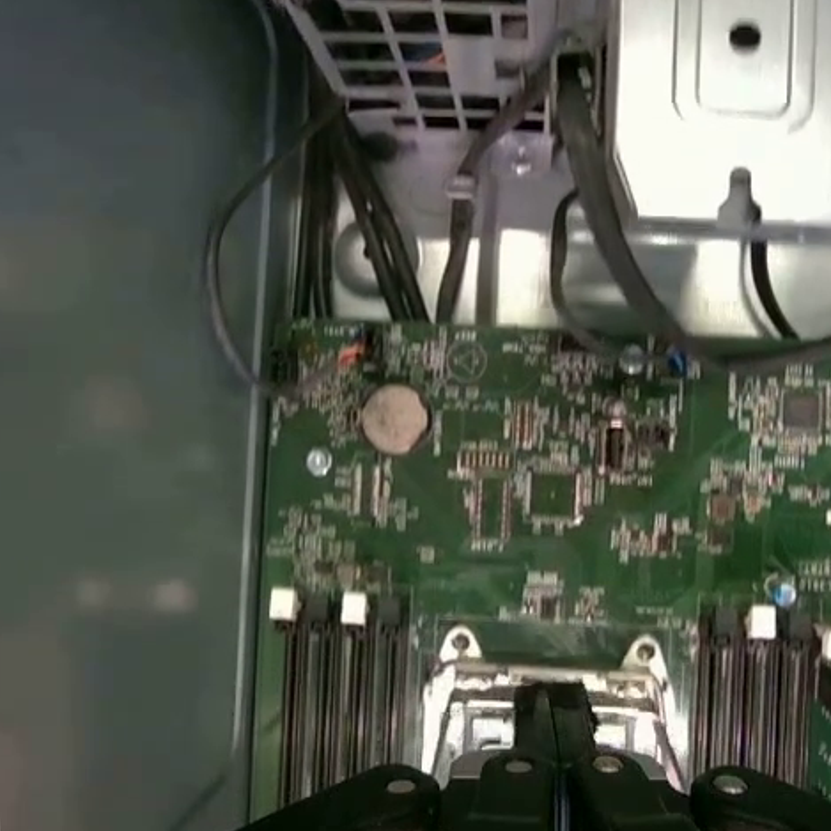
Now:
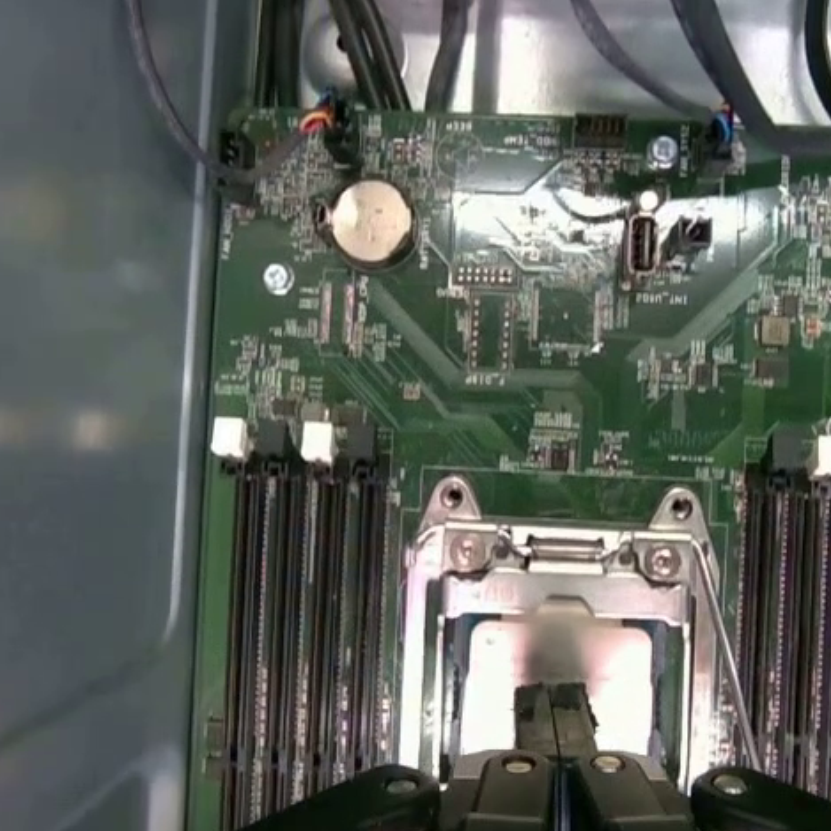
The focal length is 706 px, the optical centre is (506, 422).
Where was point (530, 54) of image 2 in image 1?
[524, 260]
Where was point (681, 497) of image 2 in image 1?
[645, 644]
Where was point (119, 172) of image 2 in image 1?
[200, 413]
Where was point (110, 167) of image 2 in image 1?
[195, 414]
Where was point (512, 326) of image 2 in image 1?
[509, 503]
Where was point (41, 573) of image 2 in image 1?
[153, 743]
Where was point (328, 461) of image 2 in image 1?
[361, 623]
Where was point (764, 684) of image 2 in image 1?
hidden
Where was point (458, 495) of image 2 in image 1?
[465, 640]
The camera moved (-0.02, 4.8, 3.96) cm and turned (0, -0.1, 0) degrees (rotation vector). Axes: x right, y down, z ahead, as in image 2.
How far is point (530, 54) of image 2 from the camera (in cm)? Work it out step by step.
Same point in image 1: (524, 260)
Lens distortion: small
Corrected for the turn = (524, 260) rotated by (0, 0.1, 0) degrees = (525, 260)
Shift in y = 260 − 54 = 206 px
Pixels from centre = 260 − 422 = -162 px
Depth = (focal length × move down − pixels from centre × move ahead) ÷ shift = (706 × 4.8 − (-162) × 3.96) ÷ 206 = (3388.8 − (-641.52)) ÷ 206 = 4030.32 ÷ 206 = 19.6 cm
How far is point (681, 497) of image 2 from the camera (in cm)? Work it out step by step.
Same point in image 1: (645, 644)
Lens distortion: small
Corrected for the turn = (645, 644) rotated by (0, 0.1, 0) degrees = (646, 644)
Shift in y = 644 − 497 = 147 px
Pixels from centre = 644 − 422 = 222 px
Depth = (focal length × move down − pixels from centre × move ahead) ÷ shift = (706 × 4.8 − 222 × 3.96) ÷ 147 = (3388.8 − 879.12) ÷ 147 = 2509.68 ÷ 147 = 17.1 cm
